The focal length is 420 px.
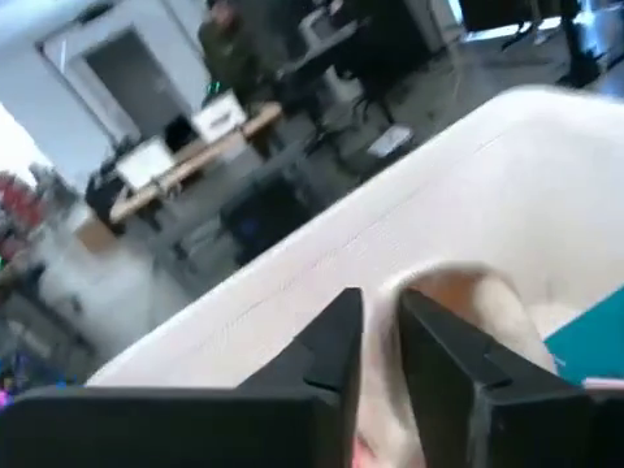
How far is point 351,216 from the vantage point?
292 millimetres

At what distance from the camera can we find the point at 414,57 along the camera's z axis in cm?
349.4

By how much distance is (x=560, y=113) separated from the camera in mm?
284

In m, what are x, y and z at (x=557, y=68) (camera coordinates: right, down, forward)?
(1.787, -1.209, 2.941)

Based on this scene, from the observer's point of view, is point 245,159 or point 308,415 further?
point 245,159

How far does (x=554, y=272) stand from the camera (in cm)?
36.0

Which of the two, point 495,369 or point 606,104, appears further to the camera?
point 606,104

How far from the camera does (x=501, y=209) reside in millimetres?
324

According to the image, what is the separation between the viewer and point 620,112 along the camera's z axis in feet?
0.795

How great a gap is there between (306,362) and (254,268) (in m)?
0.221

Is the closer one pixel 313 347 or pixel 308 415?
pixel 308 415

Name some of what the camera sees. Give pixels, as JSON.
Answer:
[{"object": "pale cloth", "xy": [468, 306]}]

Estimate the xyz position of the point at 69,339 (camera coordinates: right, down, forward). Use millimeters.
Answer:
(-1808, 795, 3249)

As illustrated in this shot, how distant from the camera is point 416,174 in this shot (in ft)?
0.968

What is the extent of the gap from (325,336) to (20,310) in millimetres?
3669

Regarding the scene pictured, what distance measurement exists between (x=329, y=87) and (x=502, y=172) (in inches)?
130.60

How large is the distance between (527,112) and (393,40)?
349.8 cm

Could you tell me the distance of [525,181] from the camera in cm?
31.9
